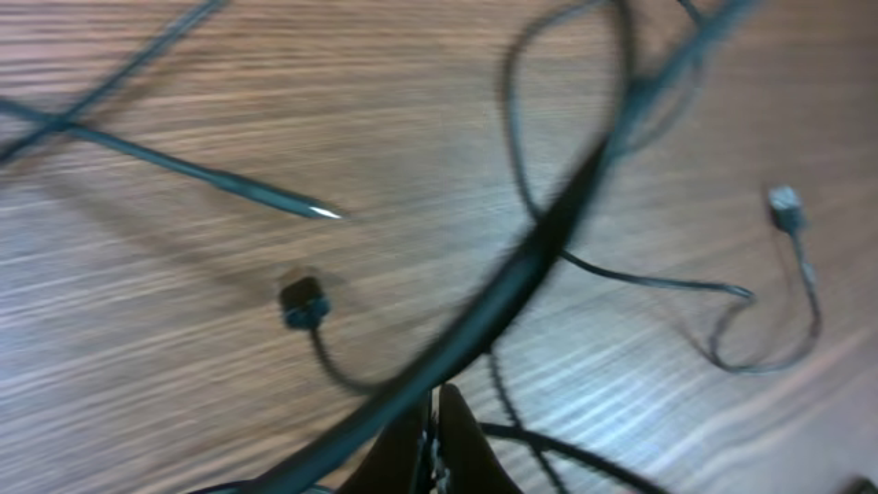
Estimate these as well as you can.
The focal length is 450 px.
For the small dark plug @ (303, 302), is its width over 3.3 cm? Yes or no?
no
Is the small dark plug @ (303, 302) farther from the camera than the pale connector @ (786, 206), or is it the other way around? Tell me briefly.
The pale connector, by depth.
